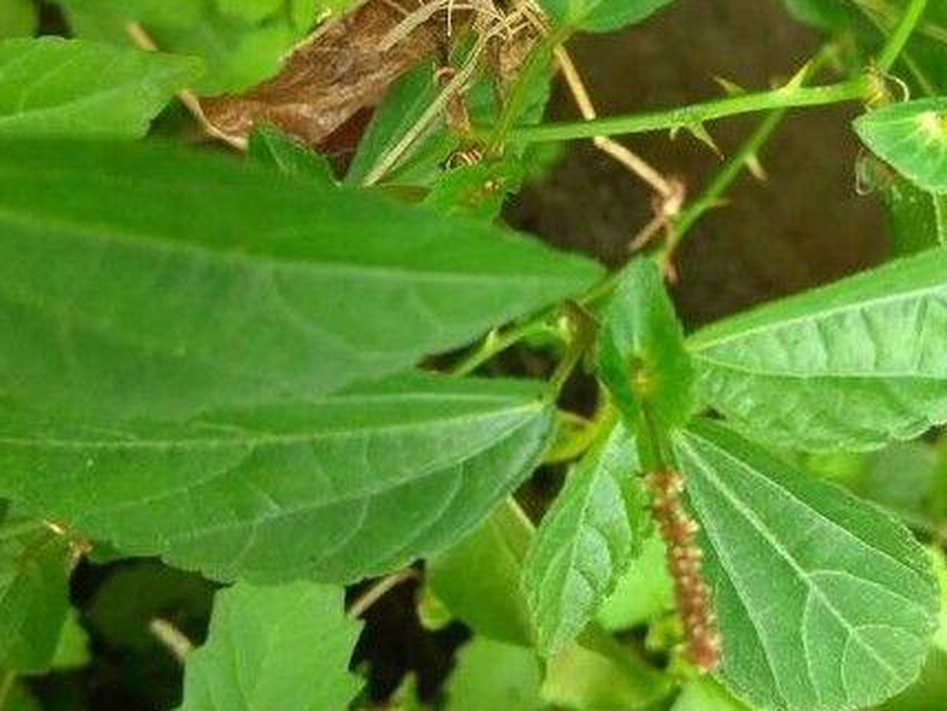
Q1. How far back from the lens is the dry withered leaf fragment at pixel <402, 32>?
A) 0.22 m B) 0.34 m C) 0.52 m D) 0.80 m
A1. B

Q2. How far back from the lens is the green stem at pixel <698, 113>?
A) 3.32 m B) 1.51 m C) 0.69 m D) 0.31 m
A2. D

